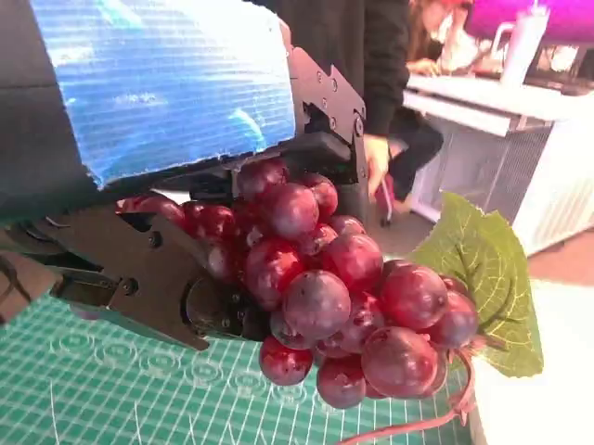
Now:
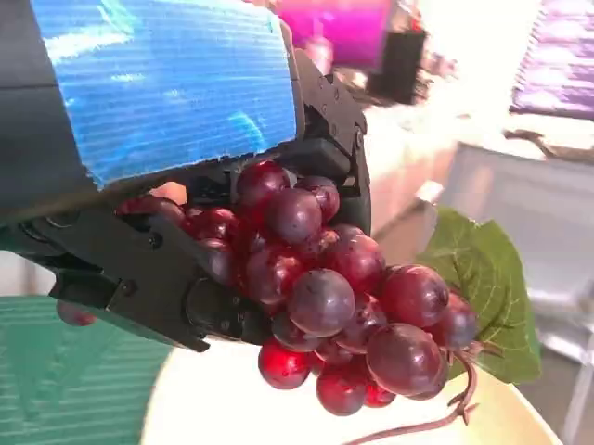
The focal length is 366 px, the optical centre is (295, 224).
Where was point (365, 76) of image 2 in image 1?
[578, 50]
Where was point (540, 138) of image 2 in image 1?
out of view
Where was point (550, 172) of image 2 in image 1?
out of view
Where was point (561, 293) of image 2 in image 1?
out of view
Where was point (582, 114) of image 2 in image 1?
out of view
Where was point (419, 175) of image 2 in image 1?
out of view
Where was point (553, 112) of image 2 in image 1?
out of view
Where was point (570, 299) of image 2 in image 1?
out of view
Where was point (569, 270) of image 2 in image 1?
out of view
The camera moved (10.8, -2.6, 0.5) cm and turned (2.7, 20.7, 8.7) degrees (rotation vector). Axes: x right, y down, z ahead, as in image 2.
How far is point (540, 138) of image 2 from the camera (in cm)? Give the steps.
Match in image 1: out of view, so can't triangulate
Depth ≈ 125.6 cm
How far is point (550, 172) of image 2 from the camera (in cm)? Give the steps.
Match in image 1: out of view, so can't triangulate
Depth ≈ 86.7 cm
